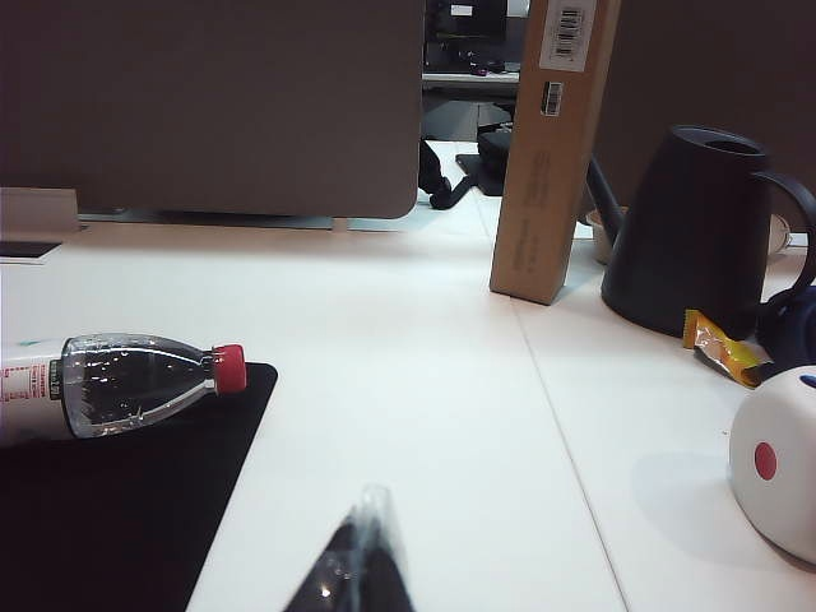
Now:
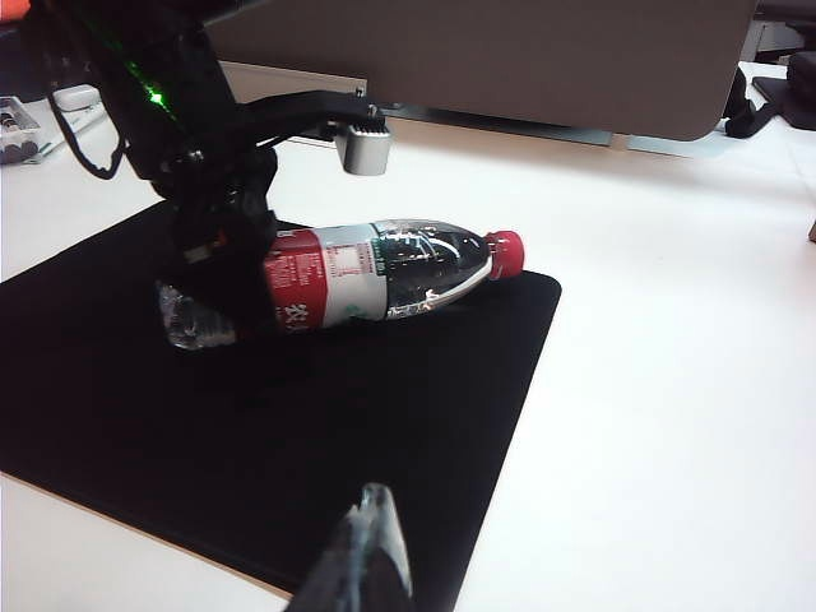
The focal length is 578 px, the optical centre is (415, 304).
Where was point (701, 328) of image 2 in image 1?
[403, 386]
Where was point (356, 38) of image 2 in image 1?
[57, 151]
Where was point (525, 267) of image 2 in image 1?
[246, 364]
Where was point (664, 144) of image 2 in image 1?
[378, 223]
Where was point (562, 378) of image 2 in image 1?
[275, 464]
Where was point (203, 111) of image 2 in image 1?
moved
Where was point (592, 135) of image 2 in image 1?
[314, 221]
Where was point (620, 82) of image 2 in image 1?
[328, 174]
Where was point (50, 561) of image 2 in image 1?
out of view
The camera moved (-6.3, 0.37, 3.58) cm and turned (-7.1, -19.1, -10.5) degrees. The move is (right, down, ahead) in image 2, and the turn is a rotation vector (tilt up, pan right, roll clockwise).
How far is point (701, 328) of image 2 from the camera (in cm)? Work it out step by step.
In image 1: (403, 386)
Lens distortion: small
Corrected for the turn = (403, 386) rotated by (7.1, 19.1, 10.5) degrees = (591, 330)
Disparity in x = 591 − 701 = -110 px
Pixels from centre = 591 − 415 = 176 px
Depth = (focal length × move right − pixels from centre × move ahead) ÷ disparity = (578 × (-6.3) − 176 × 3.58) ÷ (-110) = (-3641.4 − 630.08) ÷ (-110) = -4271.48 ÷ (-110) = 38.8 cm
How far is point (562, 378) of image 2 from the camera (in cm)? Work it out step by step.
In image 1: (275, 464)
Lens distortion: small
Corrected for the turn = (275, 464) rotated by (7.1, 19.1, 10.5) degrees = (452, 376)
Disparity in x = 452 − 562 = -110 px
Pixels from centre = 452 − 415 = 37 px
Depth = (focal length × move right − pixels from centre × move ahead) ÷ disparity = (578 × (-6.3) − 37 × 3.58) ÷ (-110) = (-3641.4 − 132.46) ÷ (-110) = -3773.86 ÷ (-110) = 34.3 cm
